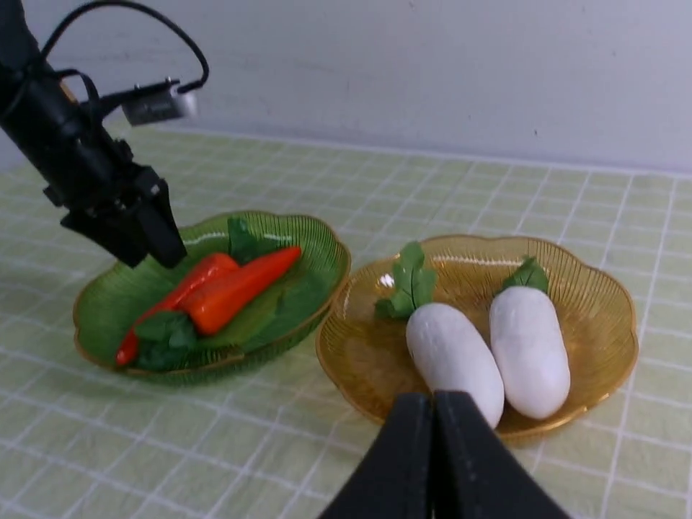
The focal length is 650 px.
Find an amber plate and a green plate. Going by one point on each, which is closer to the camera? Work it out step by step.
Amber plate: at (363, 355), depth ≈ 55.7 cm
Green plate: at (283, 314), depth ≈ 62.6 cm
Comparison: 55.7 < 62.6
Answer: amber plate
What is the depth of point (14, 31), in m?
0.460
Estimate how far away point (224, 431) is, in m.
0.510
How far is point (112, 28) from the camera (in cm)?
104.4
